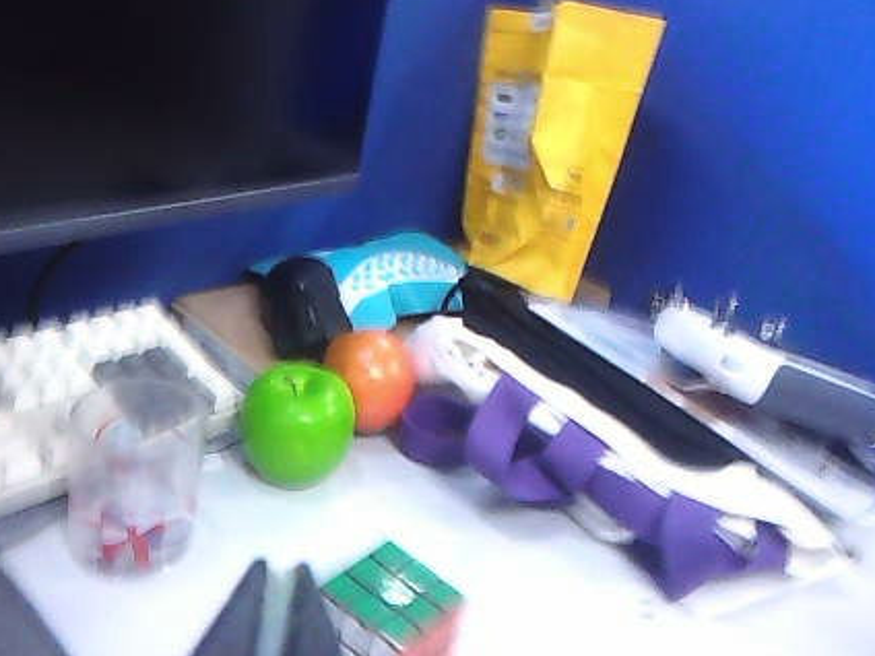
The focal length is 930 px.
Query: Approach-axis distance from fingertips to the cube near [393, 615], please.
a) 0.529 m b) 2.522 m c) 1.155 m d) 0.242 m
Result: d)
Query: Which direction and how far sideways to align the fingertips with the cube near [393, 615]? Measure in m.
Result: right 0.018 m
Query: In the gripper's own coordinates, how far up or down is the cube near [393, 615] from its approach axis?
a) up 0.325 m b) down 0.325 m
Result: b)
